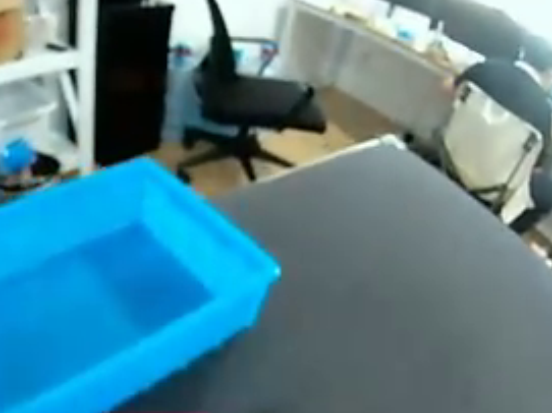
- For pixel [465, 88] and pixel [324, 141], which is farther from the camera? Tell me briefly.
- Pixel [324, 141] is further.
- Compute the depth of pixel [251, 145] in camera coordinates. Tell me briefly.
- I'd say 1.90 metres.
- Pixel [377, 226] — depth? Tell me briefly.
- Its depth is about 0.54 metres.
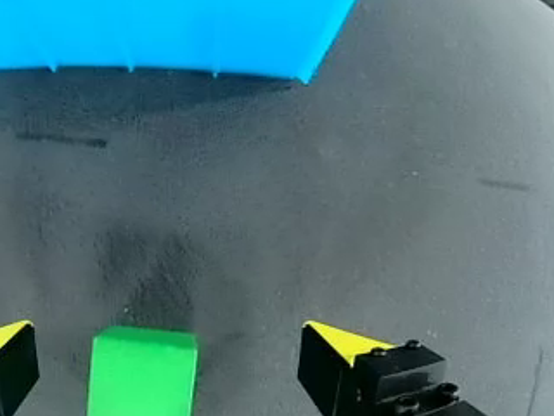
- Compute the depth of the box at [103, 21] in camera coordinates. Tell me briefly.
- I'd say 0.10 metres.
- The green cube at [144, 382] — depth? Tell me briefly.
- Its depth is about 0.08 metres.
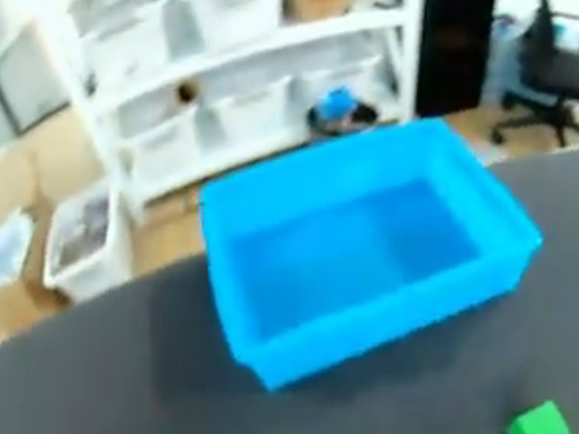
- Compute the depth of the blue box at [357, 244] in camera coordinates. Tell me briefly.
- I'd say 0.36 metres.
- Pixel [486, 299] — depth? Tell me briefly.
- Its depth is about 0.30 metres.
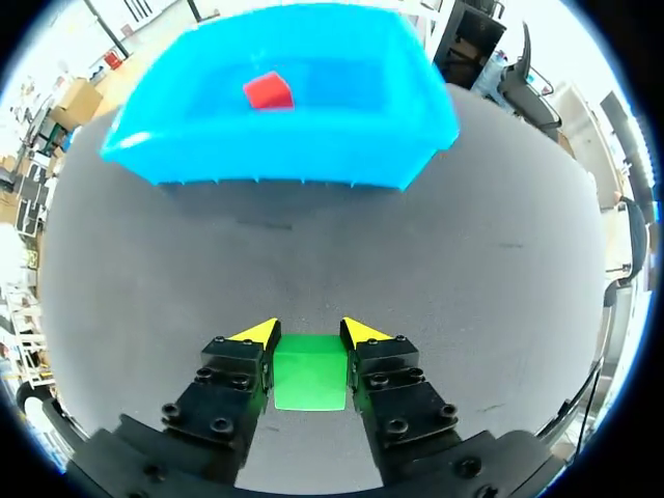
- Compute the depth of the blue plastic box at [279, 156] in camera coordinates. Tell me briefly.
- I'd say 0.11 metres.
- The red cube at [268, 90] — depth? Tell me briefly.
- Its depth is about 0.13 metres.
